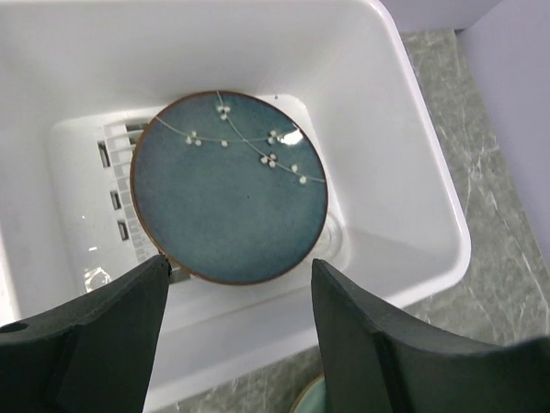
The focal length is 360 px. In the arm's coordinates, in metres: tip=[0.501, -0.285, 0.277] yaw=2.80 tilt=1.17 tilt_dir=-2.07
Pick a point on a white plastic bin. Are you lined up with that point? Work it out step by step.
White plastic bin: at (63, 77)
Where the gripper would land if it went straight down: (172, 296)
Error right in the picture ≈ -0.114 m
Error up in the picture ≈ 0.176 m
Picture right, in the arm's axes = (cos(yaw), sin(yaw)) = (cos(2.80), sin(2.80)) = (-0.942, 0.335)
Picture up, in the arm's axes = (-sin(yaw), cos(yaw)) = (-0.335, -0.942)
Move = error right × picture right + error up × picture up = -0.114 × (-0.942, 0.335) + 0.176 × (-0.335, -0.942) = (0.048, -0.204) m
Target = tip + move = (0.501, -0.285) + (0.048, -0.204) = (0.549, -0.489) m
Distance to move = √(0.048² + (-0.204)²) = 0.210 m
Lined up (within 0.02 m)? 0.210 ≥ 0.02, so no
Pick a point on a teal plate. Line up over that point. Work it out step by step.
Teal plate: at (230, 186)
Where the gripper would land if it went straight down: (172, 296)
Error right in the picture ≈ 0.052 m
Error up in the picture ≈ 0.119 m
Picture right, in the arm's axes = (cos(yaw), sin(yaw)) = (cos(2.80), sin(2.80)) = (-0.942, 0.335)
Picture up, in the arm's axes = (-sin(yaw), cos(yaw)) = (-0.335, -0.942)
Move = error right × picture right + error up × picture up = 0.052 × (-0.942, 0.335) + 0.119 × (-0.335, -0.942) = (-0.089, -0.095) m
Target = tip + move = (0.501, -0.285) + (-0.089, -0.095) = (0.412, -0.380) m
Distance to move = √((-0.089)² + (-0.095)²) = 0.130 m
Lined up to begin with (within 0.02 m)? 0.130 ≥ 0.02, so no
